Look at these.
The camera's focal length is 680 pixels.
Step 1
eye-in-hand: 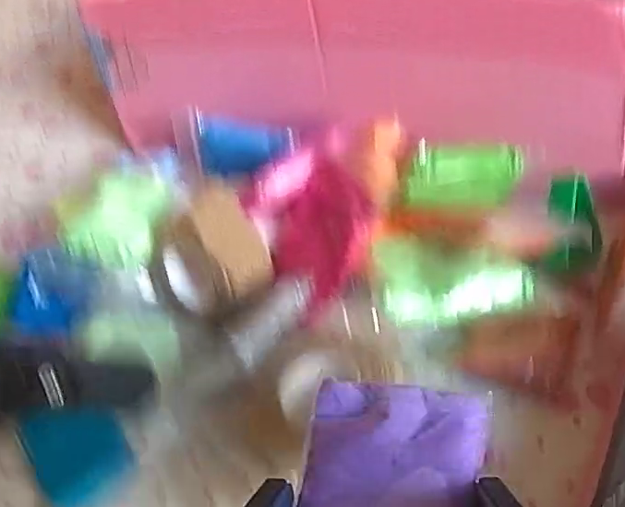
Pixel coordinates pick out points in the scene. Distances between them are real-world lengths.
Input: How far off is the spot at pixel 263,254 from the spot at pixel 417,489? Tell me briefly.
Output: About 0.159 m apart.
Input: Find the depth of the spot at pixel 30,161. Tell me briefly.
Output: I'd say 0.416 m.
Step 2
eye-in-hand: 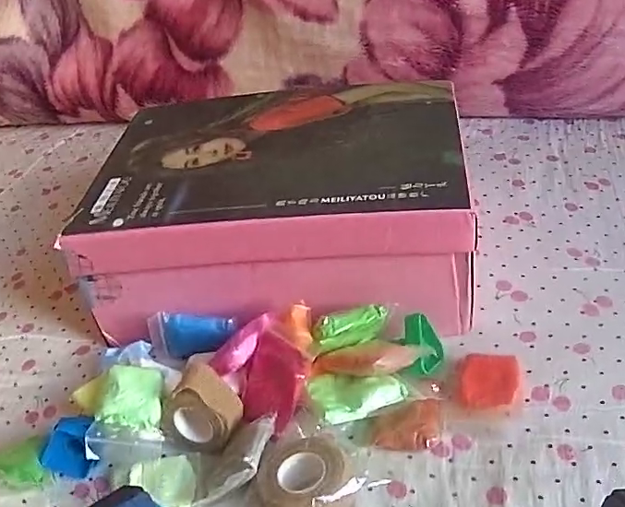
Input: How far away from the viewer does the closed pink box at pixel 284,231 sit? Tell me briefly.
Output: 0.445 m from the camera.
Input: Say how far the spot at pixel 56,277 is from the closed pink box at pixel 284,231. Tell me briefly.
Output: I'd say 0.286 m.
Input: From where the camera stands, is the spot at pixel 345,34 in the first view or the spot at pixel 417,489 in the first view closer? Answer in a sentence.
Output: The spot at pixel 417,489 in the first view is nearer.
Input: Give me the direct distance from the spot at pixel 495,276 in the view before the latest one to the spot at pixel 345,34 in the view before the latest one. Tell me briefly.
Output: About 0.127 m apart.
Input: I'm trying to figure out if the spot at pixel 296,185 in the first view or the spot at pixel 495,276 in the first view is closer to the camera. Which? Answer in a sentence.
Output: The closer one is the spot at pixel 495,276 in the first view.
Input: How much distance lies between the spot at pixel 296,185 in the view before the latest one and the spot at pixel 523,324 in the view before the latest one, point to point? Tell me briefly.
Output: About 0.104 m, straight-line.
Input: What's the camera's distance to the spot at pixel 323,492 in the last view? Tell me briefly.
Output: It's 0.355 m away.
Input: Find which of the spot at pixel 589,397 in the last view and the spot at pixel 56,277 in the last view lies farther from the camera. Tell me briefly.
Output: Farther: the spot at pixel 56,277 in the last view
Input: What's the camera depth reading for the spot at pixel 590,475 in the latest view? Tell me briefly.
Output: 0.364 m or so.
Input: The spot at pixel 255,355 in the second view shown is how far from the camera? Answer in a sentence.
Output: The camera is 0.435 m from the spot at pixel 255,355 in the second view shown.
